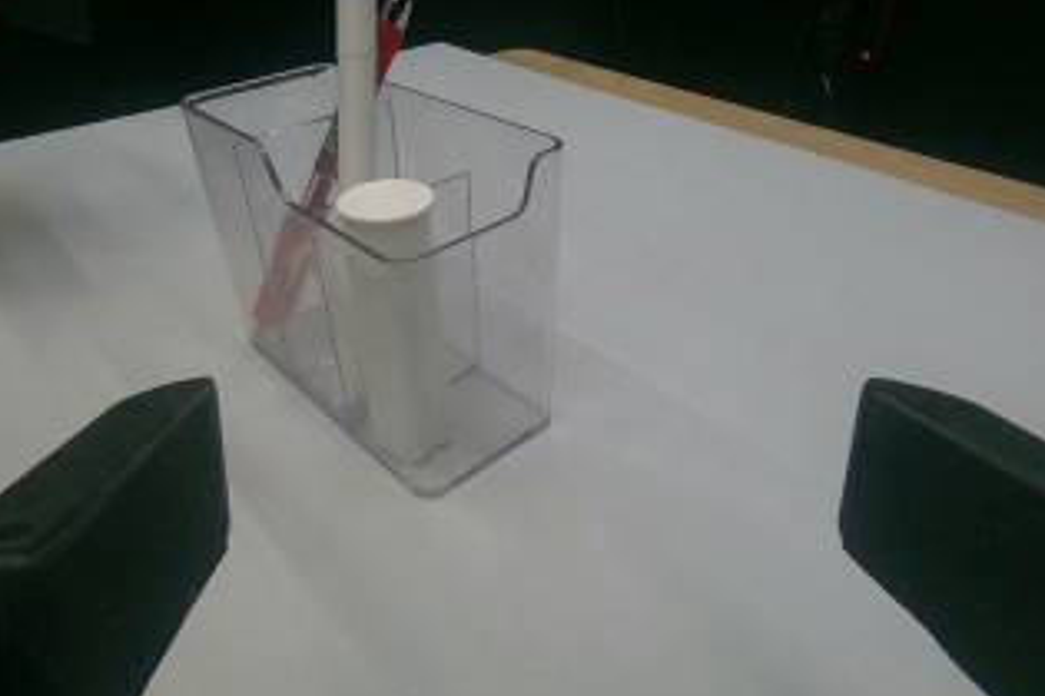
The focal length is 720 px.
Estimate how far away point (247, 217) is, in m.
0.238
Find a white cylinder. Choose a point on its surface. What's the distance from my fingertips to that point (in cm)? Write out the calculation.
Where the fingertips would meet: at (514, 406), depth ≈ 11.2 cm
White cylinder: at (386, 207), depth ≈ 19.3 cm
Forward = object depth - fingertip depth = 19.3 - 11.2 = 8.1 cm
Right of the fingertips ≈ -2.8 cm
Down from the fingertips ≈ -4.9 cm
Total distance = √(forward² + right² + down²) = √(8.1² + (-2.8)² + (-4.9)²) = 9.9 cm
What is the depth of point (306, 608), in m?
0.199
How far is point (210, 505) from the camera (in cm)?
8.7
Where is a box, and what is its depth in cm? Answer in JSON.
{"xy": [303, 266], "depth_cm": 21.8}
